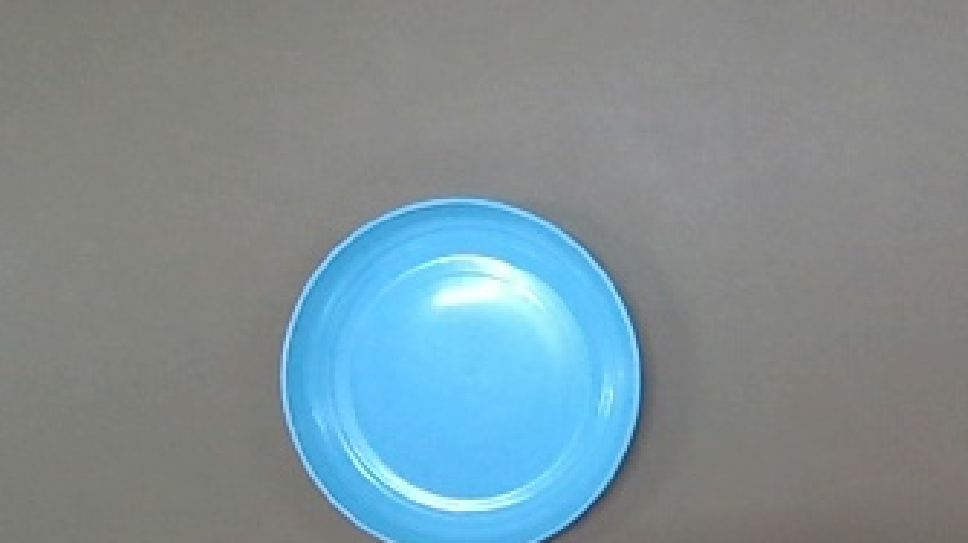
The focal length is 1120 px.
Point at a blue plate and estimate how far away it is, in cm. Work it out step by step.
Location: (463, 353)
Opposite edges: (284, 379), (640, 379)
Apparent size = 640 - 284 = 356 px
Physical size ~ 19.7 cm
Depth = focal length * physical size / apparent size = 1120 * 19.7 / 356 = 62.0 cm
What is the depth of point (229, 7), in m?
0.64
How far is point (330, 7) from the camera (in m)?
0.63
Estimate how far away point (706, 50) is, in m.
0.62
